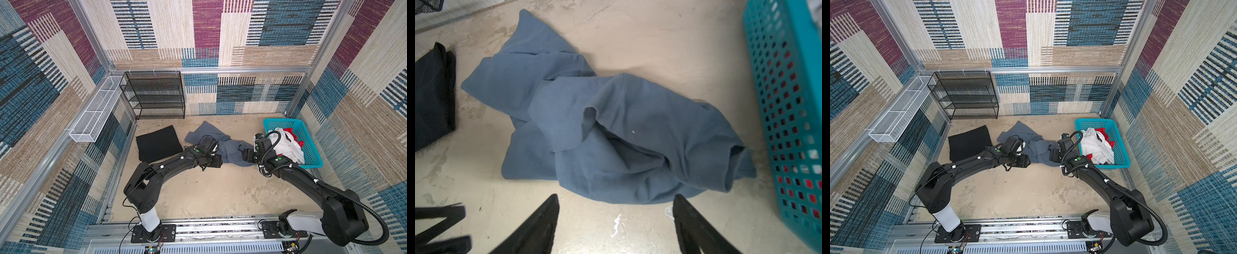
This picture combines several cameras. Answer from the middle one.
Q: Next target the crumpled slate blue-grey cotton t-shirt at column 613, row 132: what gripper-frame move gets the fingertips there? No need to be exact.
A: left by 0 cm, then up by 1 cm, then forward by 9 cm
